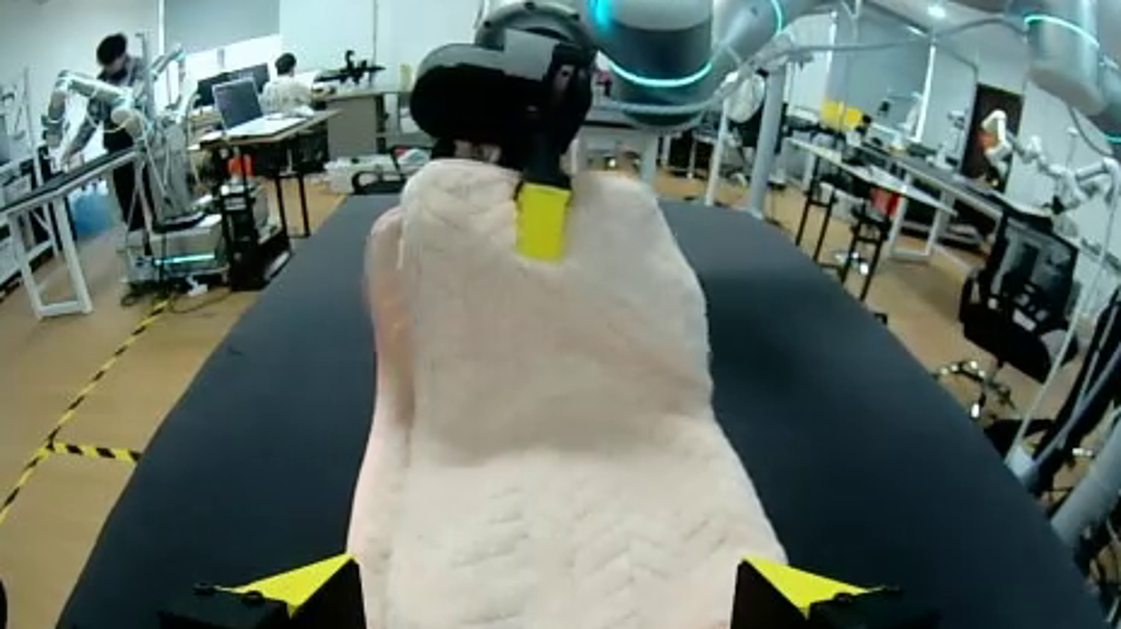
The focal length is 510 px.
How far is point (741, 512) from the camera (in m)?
0.238
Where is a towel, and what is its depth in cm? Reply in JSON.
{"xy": [555, 521], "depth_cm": 23.2}
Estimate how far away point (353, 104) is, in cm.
299.9
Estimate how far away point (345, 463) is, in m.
0.288
